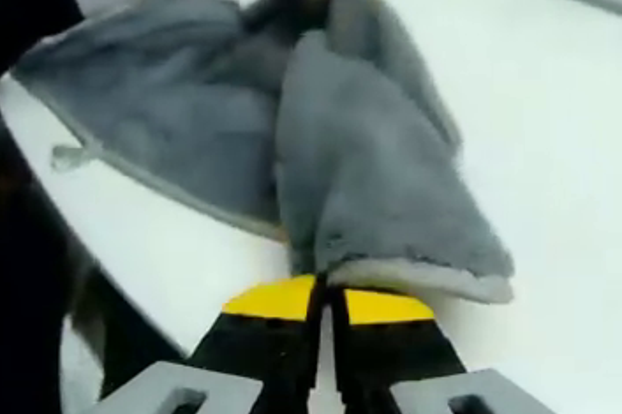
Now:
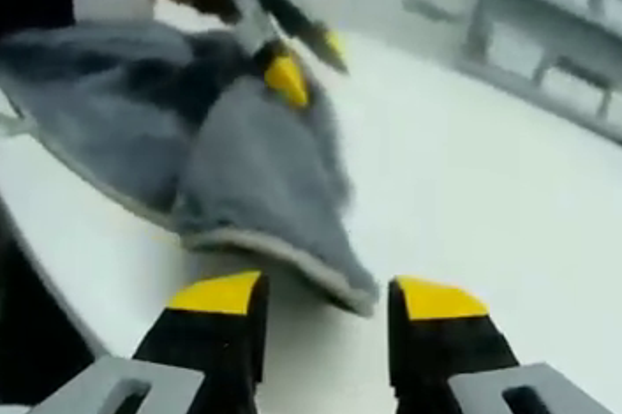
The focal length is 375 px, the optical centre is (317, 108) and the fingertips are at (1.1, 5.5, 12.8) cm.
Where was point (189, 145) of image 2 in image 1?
[273, 129]
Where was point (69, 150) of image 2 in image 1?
[147, 169]
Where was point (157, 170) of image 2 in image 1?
[248, 168]
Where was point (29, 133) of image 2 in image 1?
[97, 158]
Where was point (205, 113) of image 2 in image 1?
[280, 86]
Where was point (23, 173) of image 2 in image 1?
[100, 208]
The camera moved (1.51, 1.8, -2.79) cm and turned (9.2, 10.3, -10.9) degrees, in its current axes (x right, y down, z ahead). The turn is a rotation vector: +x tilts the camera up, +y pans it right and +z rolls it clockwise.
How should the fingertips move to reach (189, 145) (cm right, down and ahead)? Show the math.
Same point in image 1: (273, 129)
Lens distortion: small
Corrected for the turn = (273, 129) rotated by (-9.2, -10.3, 10.9) degrees = (192, 176)
Disparity in y = 176 - 145 = 31 px
Pixels from centre = 176 - 108 = 68 px
Depth = (focal length * move down - pixels from centre * move ahead) / disparity = (375 * 1.8 - 68 * (-2.79)) / 31 = (675 - (-189.72)) / 31 = 864.72 / 31 = 27.9 cm
Right of the camera ~ -9.9 cm
Down from the camera ~ 2.9 cm
From the fingertips = (right, down, depth) - fingertips = (-9.9, 2.9, 27.9) - (1.1, 5.5, 12.8) = (-11.0, -2.6, 15.1) cm
Would the fingertips close on that exact spot? no
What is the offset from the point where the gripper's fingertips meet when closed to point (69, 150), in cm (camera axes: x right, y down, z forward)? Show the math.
Same point in image 1: (147, 169)
Lens distortion: too large to triangulate
Depth ~ 22.5 cm
Right of the camera ~ -17.7 cm
Down from the camera ~ 3.0 cm
From the fingertips = (right, down, depth) - fingertips = (-17.7, 3.0, 22.5) - (1.1, 5.5, 12.8) = (-18.8, -2.5, 9.7) cm
Would the fingertips close on that exact spot? no
